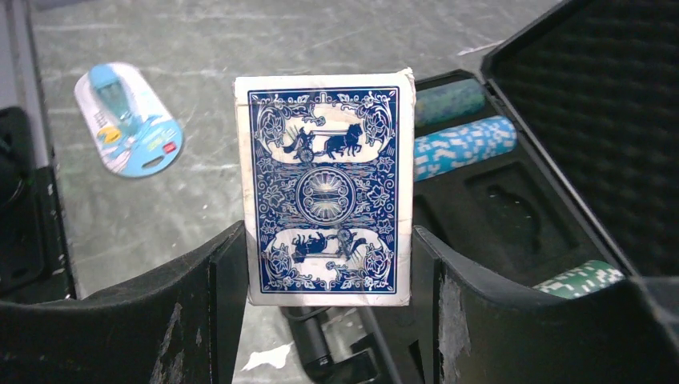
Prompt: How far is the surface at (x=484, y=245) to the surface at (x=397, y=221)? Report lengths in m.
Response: Just about 0.18 m.

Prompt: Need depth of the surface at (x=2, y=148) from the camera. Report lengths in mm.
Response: 328 mm or so.

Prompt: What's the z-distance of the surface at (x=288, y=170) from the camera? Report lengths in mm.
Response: It's 128 mm away.

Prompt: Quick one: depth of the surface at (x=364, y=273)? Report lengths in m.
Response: Maybe 0.13 m.

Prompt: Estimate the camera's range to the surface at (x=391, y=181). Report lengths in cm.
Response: Around 13 cm.

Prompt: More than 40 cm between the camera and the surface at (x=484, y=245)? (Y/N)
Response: N.

